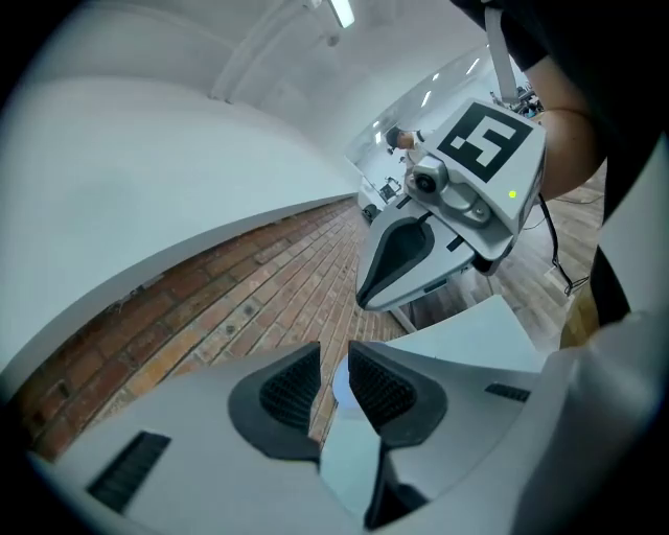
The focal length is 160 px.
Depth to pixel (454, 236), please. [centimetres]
10.2 cm
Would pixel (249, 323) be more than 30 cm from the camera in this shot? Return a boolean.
True
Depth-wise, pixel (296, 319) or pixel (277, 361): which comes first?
Pixel (277, 361)
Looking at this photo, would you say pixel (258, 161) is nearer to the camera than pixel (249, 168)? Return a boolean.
False
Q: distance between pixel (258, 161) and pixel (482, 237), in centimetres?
104.0 cm
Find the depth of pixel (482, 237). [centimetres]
8.7 cm
